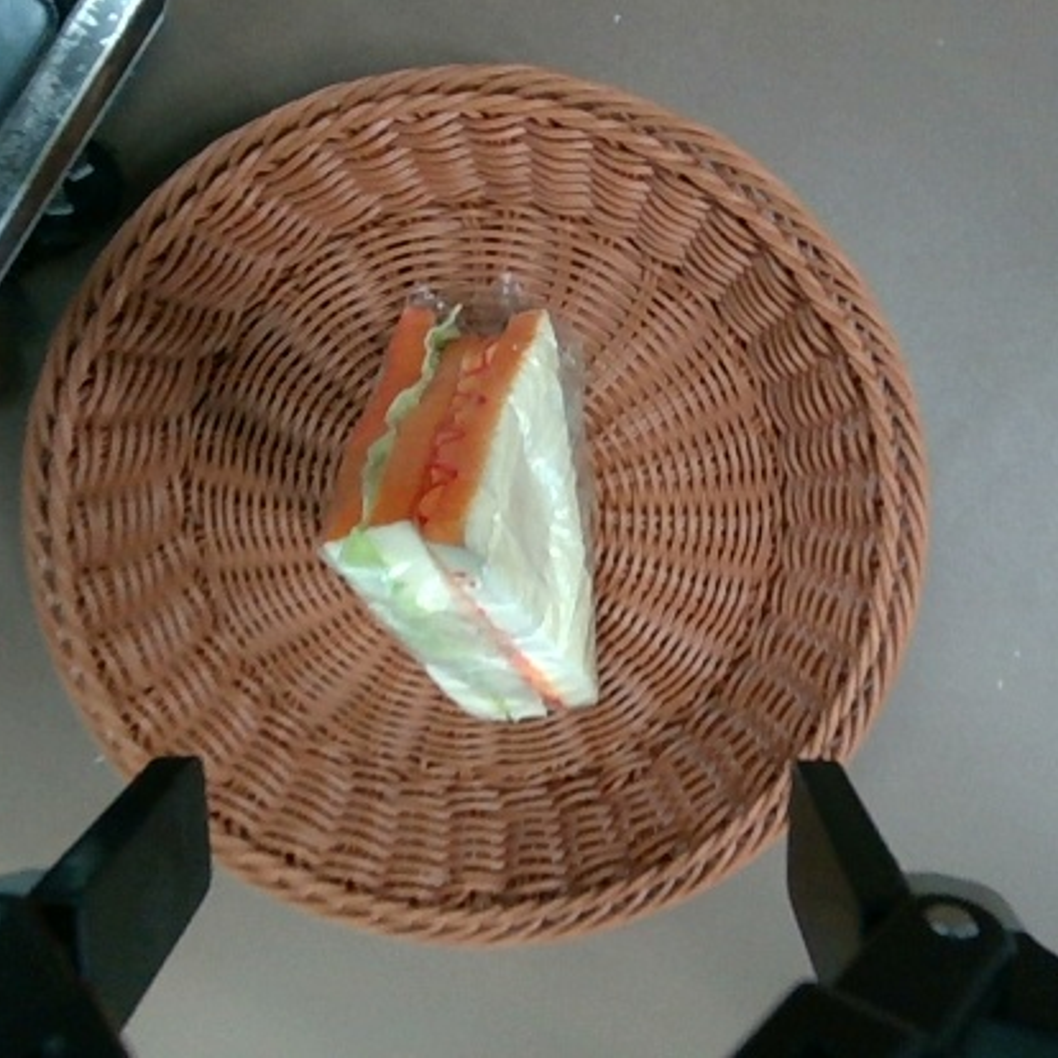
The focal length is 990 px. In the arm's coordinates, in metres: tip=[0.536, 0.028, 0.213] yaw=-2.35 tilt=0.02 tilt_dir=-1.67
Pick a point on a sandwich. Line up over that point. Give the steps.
Sandwich: pixel (474, 520)
Going straight down, the gripper lands at: (524, 594)
Error right in the image ≈ -0.010 m
Error up in the image ≈ 0.026 m
Image right, in the arm's axes = (cos(yaw), sin(yaw)) = (cos(-2.35), sin(-2.35)) = (-0.703, -0.711)
Image up, in the arm's axes = (-sin(yaw), cos(yaw)) = (0.711, -0.703)
Move = error right * image right + error up * image up = -0.010 * (-0.703, -0.711) + 0.026 * (0.711, -0.703) = (0.026, -0.011) m
Goal = tip + move = (0.536, 0.028) + (0.026, -0.011) = (0.562, 0.017) m
Length of the move = sqrt(0.026^2 + (-0.011)^2) = 0.028 m
Lined up before moving (within 0.02 m)? 0.028 >= 0.02, so no
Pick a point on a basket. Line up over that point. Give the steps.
Basket: pixel (724, 343)
Going straight down, the gripper lands at: (524, 594)
Error right in the image ≈ 0.070 m
Error up in the image ≈ 0.063 m
Image right, in the arm's axes = (cos(yaw), sin(yaw)) = (cos(-2.35), sin(-2.35)) = (-0.703, -0.711)
Image up, in the arm's axes = (-sin(yaw), cos(yaw)) = (0.711, -0.703)
Move = error right * image right + error up * image up = 0.070 * (-0.703, -0.711) + 0.063 * (0.711, -0.703) = (-0.004, -0.094) m
Goal = tip + move = (0.536, 0.028) + (-0.004, -0.094) = (0.532, -0.066) m
Length of the move = sqrt((-0.004)^2 + (-0.094)^2) = 0.094 m
Lined up before moving (within 0.02 m)? 0.094 >= 0.02, so no
